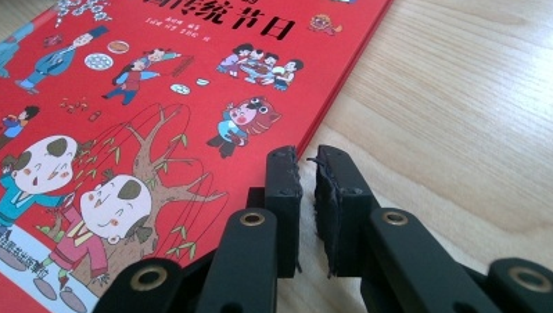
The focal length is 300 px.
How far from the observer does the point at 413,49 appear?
0.147m

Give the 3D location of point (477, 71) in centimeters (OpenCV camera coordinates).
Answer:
(9.3, -3.9, 13.6)

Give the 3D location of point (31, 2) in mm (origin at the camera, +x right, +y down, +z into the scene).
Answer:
(-165, -104, 203)

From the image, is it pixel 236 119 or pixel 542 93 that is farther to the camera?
pixel 542 93

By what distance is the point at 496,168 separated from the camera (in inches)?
4.38

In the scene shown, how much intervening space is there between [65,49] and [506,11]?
0.227 meters

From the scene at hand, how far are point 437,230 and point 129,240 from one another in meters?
0.098

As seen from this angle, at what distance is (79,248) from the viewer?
0.086 m

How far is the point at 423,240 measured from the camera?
0.060 meters

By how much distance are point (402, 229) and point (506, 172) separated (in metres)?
0.076

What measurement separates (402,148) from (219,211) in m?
0.076

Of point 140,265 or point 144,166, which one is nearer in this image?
point 140,265

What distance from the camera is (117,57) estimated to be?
5.57 inches

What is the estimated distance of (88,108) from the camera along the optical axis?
0.119m

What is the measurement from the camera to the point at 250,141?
0.328 ft

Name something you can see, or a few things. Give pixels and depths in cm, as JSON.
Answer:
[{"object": "worktop", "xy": [473, 112], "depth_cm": 12.5}]

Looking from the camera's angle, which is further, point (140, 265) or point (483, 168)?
point (483, 168)

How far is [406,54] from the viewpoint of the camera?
146 millimetres
